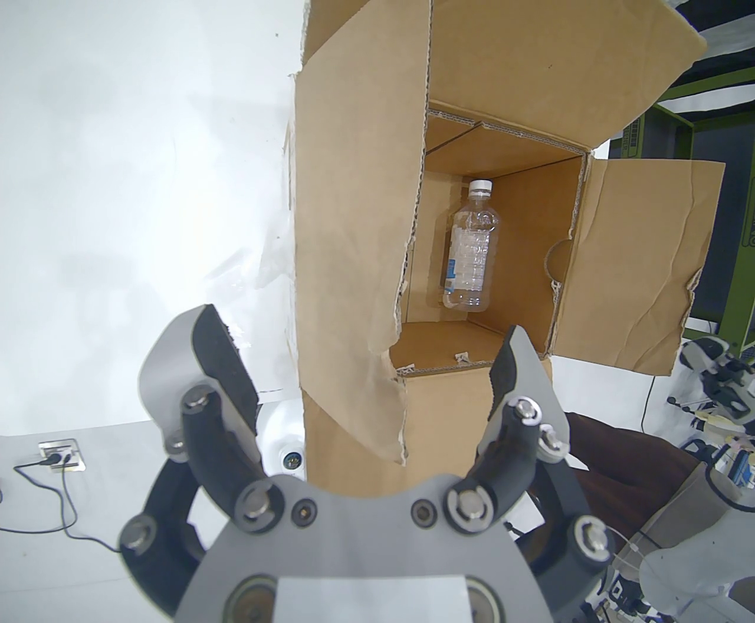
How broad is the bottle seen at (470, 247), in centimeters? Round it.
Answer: 7 cm
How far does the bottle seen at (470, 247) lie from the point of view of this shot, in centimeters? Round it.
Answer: 39 cm
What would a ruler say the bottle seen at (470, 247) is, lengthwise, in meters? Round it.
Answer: 0.19 m
